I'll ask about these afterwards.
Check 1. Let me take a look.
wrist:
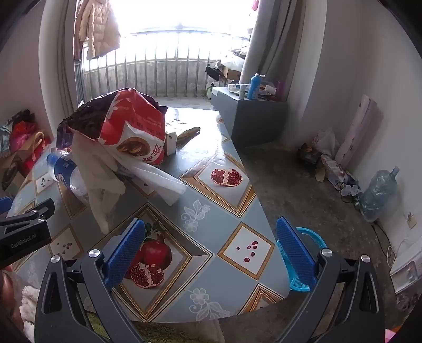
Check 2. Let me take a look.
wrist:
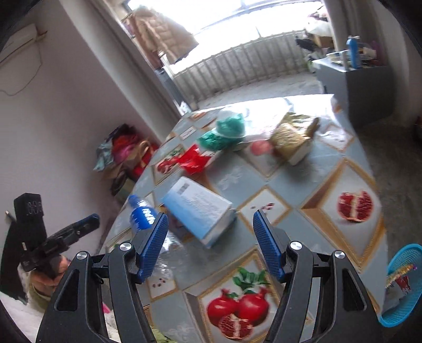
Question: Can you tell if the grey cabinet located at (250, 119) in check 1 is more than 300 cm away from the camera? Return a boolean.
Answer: false

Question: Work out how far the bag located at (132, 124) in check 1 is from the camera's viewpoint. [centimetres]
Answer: about 19.2 cm

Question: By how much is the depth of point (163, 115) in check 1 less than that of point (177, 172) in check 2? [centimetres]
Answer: 12.3 cm

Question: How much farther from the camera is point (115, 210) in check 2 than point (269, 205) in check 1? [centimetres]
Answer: 62.9 cm

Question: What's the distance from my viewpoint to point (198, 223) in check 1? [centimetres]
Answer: about 23.5 cm

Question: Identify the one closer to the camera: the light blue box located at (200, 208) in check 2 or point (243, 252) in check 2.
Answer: point (243, 252) in check 2

